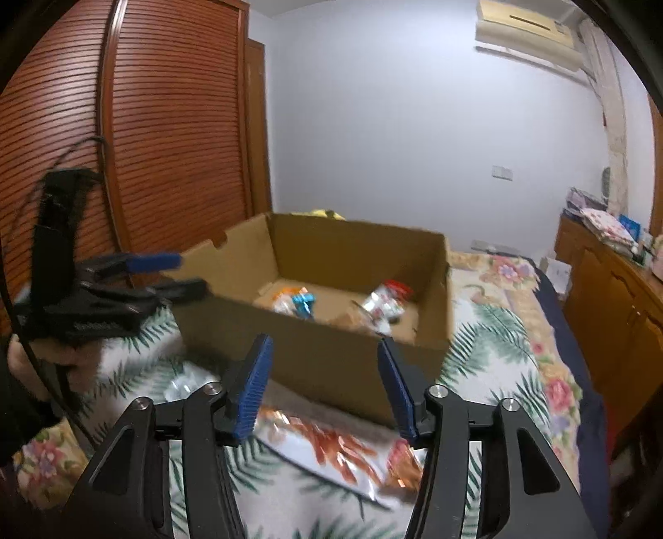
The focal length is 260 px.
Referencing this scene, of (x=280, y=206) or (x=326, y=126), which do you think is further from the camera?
(x=280, y=206)

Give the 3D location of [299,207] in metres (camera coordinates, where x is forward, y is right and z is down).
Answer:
(2.264, -0.230, -0.618)

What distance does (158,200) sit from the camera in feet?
2.462

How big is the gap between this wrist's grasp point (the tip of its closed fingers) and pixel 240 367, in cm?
5.0

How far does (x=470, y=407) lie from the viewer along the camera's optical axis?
0.213 feet

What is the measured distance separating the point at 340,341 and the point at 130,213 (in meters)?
0.852

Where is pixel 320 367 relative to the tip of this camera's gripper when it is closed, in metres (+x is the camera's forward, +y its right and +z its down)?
(0.072, -0.005, 0.040)

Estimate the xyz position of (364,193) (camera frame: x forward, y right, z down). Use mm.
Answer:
(1979, 316, -660)

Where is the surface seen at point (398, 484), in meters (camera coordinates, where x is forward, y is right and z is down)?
(0.143, 0.057, 0.164)

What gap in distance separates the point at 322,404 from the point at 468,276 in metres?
1.014

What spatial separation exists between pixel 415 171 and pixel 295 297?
1732 millimetres

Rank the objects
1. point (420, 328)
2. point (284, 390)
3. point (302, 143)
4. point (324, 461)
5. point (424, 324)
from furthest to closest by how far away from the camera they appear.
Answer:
point (302, 143) > point (420, 328) > point (424, 324) > point (284, 390) > point (324, 461)

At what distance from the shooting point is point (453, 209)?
1.749 meters

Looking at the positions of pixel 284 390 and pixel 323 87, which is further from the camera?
pixel 323 87

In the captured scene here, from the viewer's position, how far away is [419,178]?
1.746 metres

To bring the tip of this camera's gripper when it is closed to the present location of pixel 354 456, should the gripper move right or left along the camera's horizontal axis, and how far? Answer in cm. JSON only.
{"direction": "right", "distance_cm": 2.4}

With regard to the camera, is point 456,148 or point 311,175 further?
point 311,175

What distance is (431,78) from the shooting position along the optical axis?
132.8 centimetres

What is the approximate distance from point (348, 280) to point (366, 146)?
1.715 meters

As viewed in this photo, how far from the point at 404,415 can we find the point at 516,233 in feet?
7.111

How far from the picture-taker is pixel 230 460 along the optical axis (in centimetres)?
18.0

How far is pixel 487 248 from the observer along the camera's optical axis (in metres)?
1.750

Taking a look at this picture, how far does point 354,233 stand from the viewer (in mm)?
387

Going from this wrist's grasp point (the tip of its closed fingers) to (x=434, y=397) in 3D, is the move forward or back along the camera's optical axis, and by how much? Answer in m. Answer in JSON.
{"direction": "back", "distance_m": 0.059}

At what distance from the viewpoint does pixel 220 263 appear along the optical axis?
1.142ft

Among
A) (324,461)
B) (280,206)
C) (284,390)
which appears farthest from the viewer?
(280,206)

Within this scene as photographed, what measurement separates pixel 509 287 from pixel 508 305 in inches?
6.08
